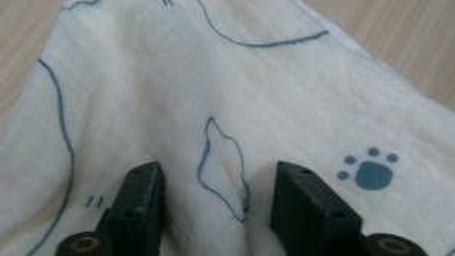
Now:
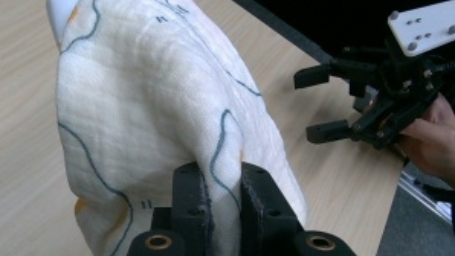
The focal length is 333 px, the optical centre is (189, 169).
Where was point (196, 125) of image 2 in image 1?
moved
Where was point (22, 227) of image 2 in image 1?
out of view
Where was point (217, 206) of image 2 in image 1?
moved
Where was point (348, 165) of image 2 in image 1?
out of view
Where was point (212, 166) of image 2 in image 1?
moved
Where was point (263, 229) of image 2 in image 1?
on the gripper
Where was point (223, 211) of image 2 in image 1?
moved
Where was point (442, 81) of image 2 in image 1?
out of view
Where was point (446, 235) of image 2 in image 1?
out of view
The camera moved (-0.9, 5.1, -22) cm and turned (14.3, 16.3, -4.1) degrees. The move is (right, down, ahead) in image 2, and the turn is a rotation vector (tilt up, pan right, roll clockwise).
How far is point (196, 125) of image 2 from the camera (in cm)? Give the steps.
Same point in image 1: it moved, so can't triangulate
Estimated depth ≈ 9.4 cm
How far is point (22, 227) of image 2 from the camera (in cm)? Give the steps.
Same point in image 1: out of view, so can't triangulate
Estimated depth ≈ 25.8 cm
